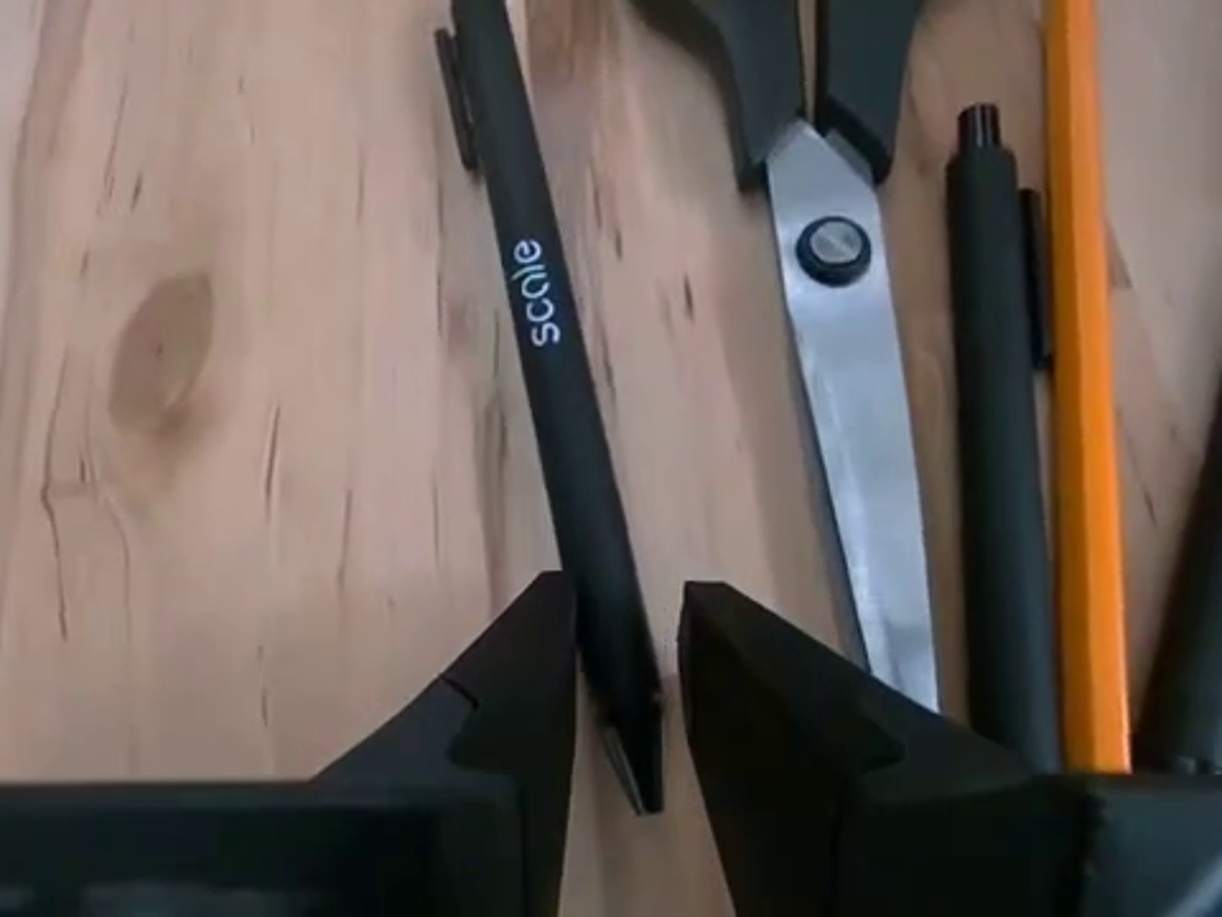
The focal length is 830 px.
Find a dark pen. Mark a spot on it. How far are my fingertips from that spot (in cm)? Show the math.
Where the fingertips would meet: at (640, 601), depth ≈ 10.9 cm
Dark pen: at (996, 284), depth ≈ 12.1 cm
Forward = object depth − fingertip depth = 12.1 − 10.9 = 1.2 cm
Right of the fingertips ≈ 5.4 cm
Down from the fingertips ≈ -4.5 cm
Total distance = √(forward² + right² + down²) = √(1.2² + 5.4² + (-4.5)²) = 7.1 cm
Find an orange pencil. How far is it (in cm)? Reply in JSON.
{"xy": [1088, 462], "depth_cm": 11.2}
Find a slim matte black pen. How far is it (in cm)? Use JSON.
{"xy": [500, 151], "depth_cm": 13.3}
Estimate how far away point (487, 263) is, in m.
0.14
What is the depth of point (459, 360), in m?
0.13
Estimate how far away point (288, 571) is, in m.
0.12
